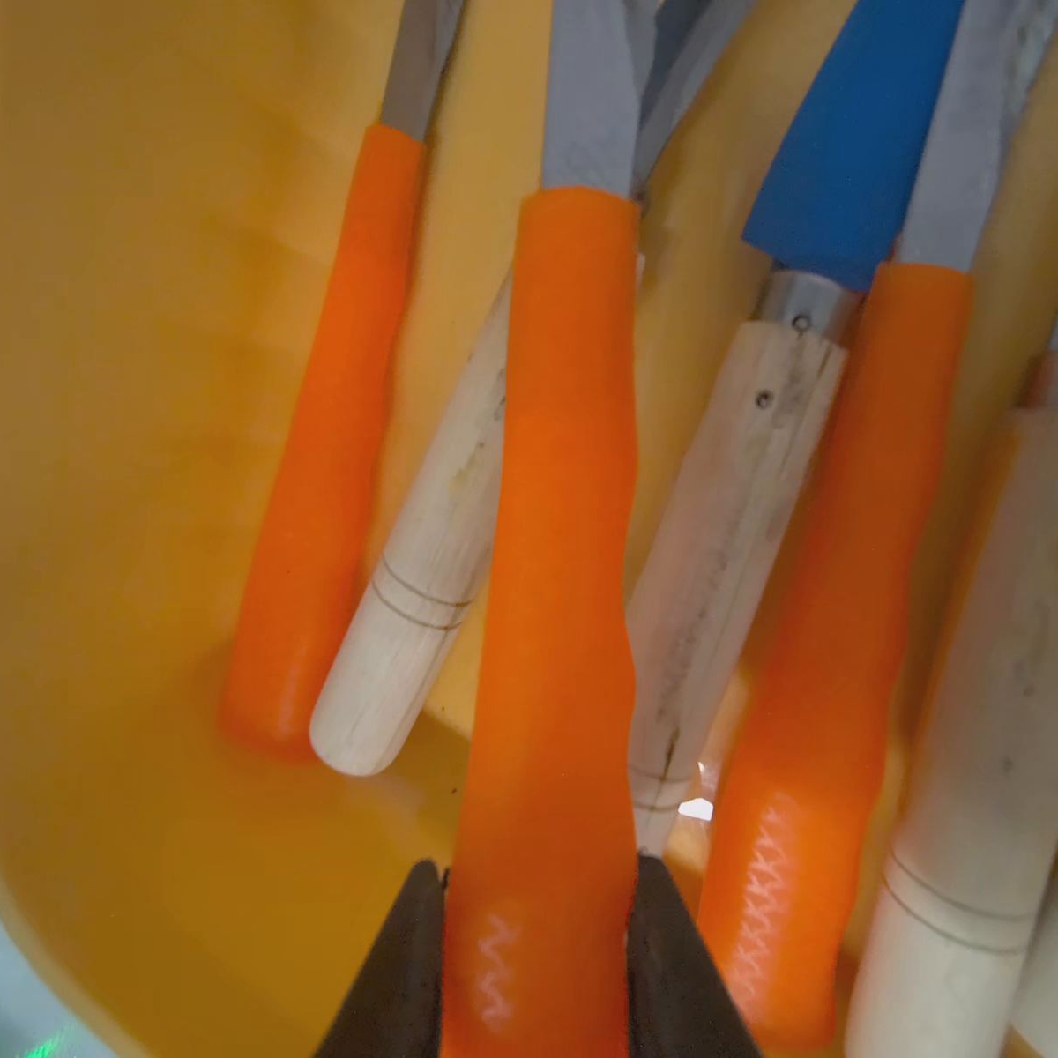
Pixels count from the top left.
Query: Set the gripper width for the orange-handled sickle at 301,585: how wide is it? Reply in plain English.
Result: Roughly 2.2 cm.
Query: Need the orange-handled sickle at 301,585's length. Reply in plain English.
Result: I'd guess 14.6 cm.
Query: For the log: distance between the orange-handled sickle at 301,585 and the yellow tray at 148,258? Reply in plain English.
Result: ~7.4 cm
